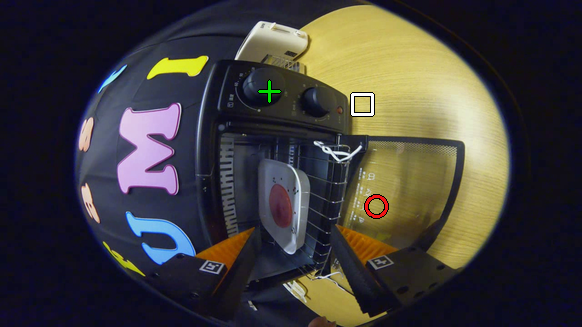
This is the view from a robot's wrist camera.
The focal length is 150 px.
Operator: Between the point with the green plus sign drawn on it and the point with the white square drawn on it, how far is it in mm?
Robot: approximately 151 mm
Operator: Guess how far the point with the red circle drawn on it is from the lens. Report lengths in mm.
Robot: approximately 166 mm
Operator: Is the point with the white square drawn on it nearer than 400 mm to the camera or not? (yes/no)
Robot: yes
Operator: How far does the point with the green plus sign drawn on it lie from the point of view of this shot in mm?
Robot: approximately 119 mm
